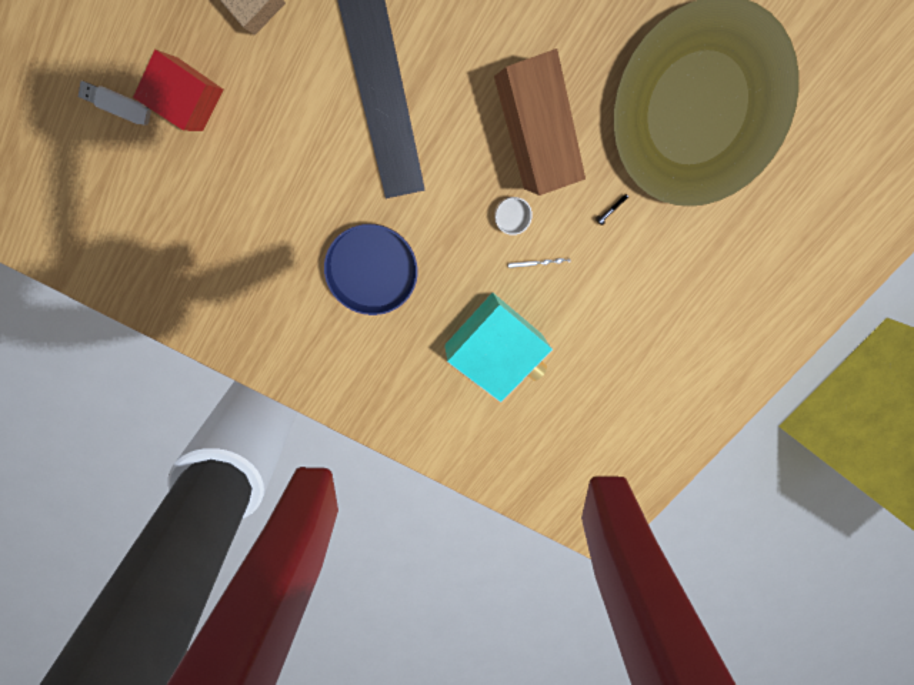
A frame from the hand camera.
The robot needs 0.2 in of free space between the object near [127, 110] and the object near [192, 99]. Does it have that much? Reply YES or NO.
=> YES
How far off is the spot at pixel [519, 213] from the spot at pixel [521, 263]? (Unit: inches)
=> 1.7 in
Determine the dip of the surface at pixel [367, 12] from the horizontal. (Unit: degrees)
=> 0 deg
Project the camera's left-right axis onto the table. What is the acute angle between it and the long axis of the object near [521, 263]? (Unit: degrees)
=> 4 deg
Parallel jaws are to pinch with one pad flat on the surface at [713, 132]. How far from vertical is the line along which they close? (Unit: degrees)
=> 0 deg
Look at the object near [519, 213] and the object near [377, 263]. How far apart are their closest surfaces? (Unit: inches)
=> 2.9 in
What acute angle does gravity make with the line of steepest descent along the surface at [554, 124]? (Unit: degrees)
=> 90 deg
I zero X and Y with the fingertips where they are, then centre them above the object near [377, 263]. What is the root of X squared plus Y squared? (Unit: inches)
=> 1.9 in
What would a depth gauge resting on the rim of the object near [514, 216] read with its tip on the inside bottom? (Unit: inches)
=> 0.4 in
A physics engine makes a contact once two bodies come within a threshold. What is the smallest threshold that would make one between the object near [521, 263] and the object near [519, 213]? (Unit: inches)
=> 1.1 in
